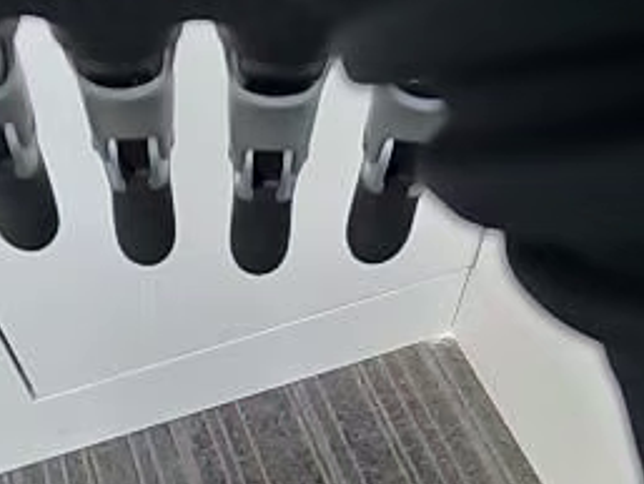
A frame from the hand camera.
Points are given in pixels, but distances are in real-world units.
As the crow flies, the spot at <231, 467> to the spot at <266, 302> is 15.9 cm.
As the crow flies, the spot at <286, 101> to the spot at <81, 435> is 57.4 cm.
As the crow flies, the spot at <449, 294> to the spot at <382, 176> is 53.9 cm.
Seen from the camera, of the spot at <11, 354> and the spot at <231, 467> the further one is the spot at <231, 467>.
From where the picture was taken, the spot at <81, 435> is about 64.4 cm away.
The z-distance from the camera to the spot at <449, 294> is 68.0 cm.
